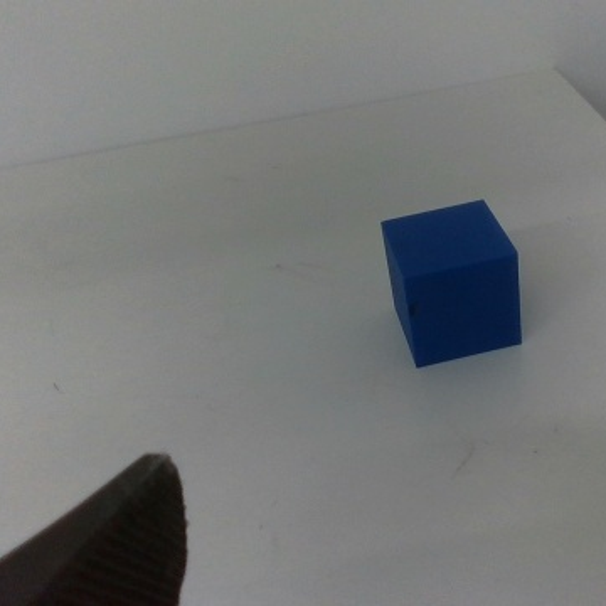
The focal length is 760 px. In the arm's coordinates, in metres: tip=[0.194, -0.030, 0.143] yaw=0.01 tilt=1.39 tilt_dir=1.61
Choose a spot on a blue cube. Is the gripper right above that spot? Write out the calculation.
Blue cube: at (451, 281)
Going straight down, the gripper lands: below the image
Offset right in the image ~ 0.015 m
Offset up in the image ~ 0.198 m
Image right, in the arm's axes = (cos(yaw), sin(yaw)) = (cos(0.01), sin(0.01)) = (1.000, 0.010)
Image up, in the arm's axes = (-sin(yaw), cos(yaw)) = (-0.010, 1.000)
Move = offset right * image right + offset up * image up = 0.015 * (1.000, 0.010) + 0.198 * (-0.010, 1.000) = (0.013, 0.198) m
New position = tip + move = (0.194, -0.030) + (0.013, 0.198) = (0.207, 0.168) m
Length of the move = sqrt(0.013**2 + 0.198**2) = 0.198 m
Lined up (within 0.02 m)? 0.198 >= 0.02, so no
